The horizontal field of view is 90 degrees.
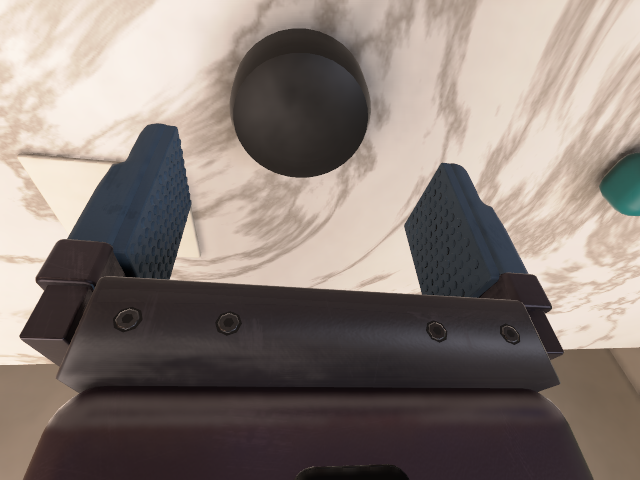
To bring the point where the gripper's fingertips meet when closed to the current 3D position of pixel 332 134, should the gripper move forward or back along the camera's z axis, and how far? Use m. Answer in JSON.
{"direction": "forward", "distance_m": 0.061}

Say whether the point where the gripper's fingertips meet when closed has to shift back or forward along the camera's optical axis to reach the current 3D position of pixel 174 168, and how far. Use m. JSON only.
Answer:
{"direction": "back", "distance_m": 0.024}

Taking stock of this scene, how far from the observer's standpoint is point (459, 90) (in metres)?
0.209

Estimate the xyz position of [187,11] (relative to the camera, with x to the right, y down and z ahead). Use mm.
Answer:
(-69, -119, 168)

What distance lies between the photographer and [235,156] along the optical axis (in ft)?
0.780

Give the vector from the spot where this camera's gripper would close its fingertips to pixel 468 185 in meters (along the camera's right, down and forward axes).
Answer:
(0.057, 0.003, -0.014)

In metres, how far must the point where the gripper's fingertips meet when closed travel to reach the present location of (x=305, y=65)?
0.076

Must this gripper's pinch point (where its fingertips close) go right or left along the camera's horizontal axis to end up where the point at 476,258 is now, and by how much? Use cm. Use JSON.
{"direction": "right", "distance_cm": 5.2}

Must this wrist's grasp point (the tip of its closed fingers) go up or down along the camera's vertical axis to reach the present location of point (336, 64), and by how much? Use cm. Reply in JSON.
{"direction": "up", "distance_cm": 6.9}

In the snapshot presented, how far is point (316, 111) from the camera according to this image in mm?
179

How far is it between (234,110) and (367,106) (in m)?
0.077

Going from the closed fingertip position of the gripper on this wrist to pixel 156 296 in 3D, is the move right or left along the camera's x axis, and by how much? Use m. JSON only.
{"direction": "left", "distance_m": 0.028}

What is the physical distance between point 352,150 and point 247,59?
3.13 inches

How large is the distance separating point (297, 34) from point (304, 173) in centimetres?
7.9

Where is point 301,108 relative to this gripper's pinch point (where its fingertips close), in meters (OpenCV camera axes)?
(-0.006, -0.050, 0.047)

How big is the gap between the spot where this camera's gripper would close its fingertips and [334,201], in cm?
15.0

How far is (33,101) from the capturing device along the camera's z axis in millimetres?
199

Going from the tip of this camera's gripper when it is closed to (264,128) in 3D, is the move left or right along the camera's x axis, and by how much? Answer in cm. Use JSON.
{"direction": "left", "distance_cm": 2.8}

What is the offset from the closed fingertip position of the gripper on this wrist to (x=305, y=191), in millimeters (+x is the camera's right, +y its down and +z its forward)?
(-8, -18, 138)

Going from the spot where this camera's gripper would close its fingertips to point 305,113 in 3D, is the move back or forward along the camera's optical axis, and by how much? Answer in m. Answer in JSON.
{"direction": "forward", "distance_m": 0.050}
